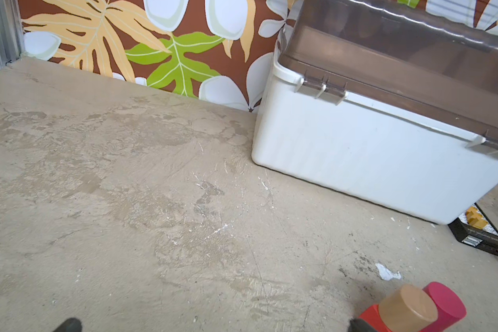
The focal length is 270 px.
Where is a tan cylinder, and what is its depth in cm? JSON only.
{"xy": [407, 308], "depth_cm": 20.6}
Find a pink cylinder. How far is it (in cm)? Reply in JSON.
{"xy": [450, 304], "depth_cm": 21.6}
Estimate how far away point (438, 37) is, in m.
0.273
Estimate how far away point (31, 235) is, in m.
0.238
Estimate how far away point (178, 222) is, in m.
0.289
